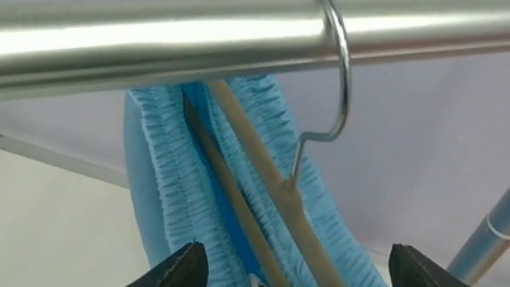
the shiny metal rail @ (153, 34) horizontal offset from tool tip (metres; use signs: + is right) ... -0.030
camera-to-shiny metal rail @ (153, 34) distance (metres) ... 0.102
